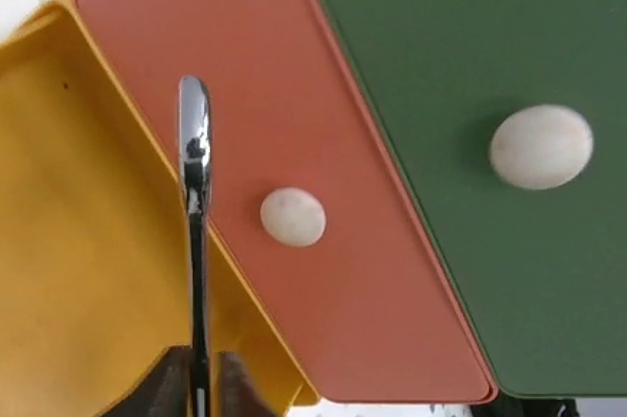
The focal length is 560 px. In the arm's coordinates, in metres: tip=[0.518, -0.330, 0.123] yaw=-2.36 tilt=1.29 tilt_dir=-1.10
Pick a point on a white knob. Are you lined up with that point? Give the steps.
White knob: at (542, 145)
Where the gripper would land, going straight down: (12, 386)
Gap right in the picture ≈ 0.030 m
Gap up in the picture ≈ 0.045 m
Picture right, in the arm's axes = (cos(yaw), sin(yaw)) = (cos(-2.36), sin(-2.36)) = (-0.710, -0.704)
Picture up, in the arm's axes = (-sin(yaw), cos(yaw)) = (0.704, -0.710)
Move = gap right × picture right + gap up × picture up = 0.030 × (-0.710, -0.704) + 0.045 × (0.704, -0.710) = (0.010, -0.053) m
Goal = tip + move = (0.518, -0.330) + (0.010, -0.053) = (0.528, -0.383) m
Length of the move = √(0.010² + (-0.053)²) = 0.054 m
Lined up (within 0.02 m)? 0.054 ≥ 0.02, so no
